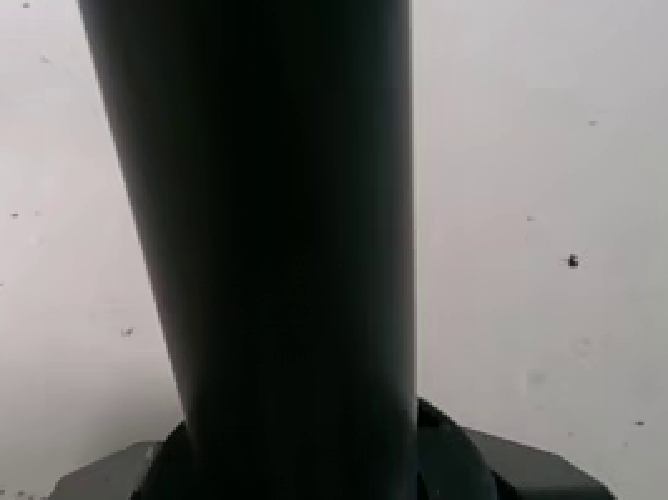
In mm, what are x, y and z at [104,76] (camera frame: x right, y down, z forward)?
(-13, -10, 57)

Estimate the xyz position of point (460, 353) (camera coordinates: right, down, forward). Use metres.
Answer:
(0.015, 0.012, 0.120)

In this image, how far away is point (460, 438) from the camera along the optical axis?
0.259 ft

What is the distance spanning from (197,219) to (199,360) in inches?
0.42

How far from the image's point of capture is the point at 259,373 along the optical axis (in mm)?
62

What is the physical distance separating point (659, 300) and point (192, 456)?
0.235 feet

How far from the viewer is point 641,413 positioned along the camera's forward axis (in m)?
0.114

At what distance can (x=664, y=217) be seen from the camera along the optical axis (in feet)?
0.456

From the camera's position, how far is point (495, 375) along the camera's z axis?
11.8cm

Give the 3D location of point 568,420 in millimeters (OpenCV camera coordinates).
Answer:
(26, 19, 113)

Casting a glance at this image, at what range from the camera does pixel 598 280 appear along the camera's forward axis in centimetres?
13.0

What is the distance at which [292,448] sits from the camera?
0.064 m

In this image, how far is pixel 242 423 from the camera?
0.210 ft

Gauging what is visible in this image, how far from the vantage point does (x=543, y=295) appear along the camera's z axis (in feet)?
0.419
